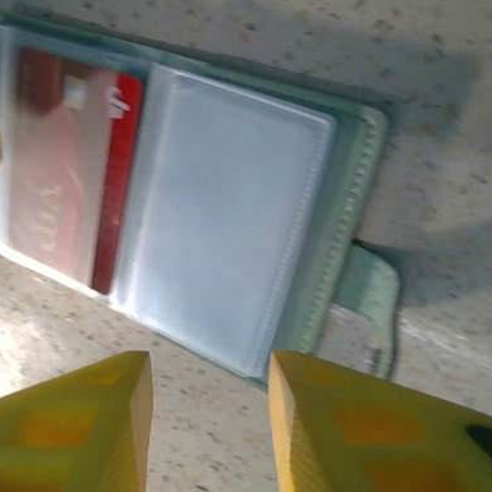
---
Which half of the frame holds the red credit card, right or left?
Left
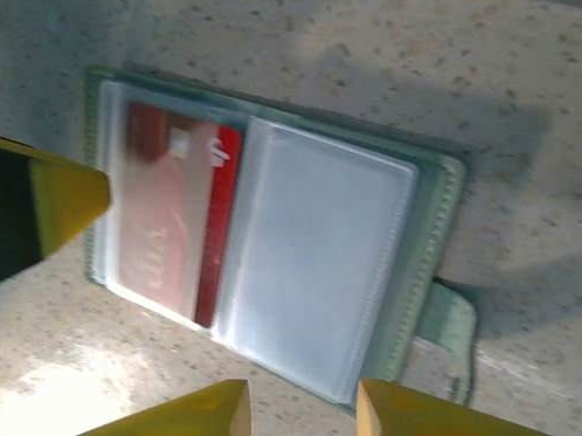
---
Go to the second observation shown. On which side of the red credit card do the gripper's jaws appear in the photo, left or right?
Right
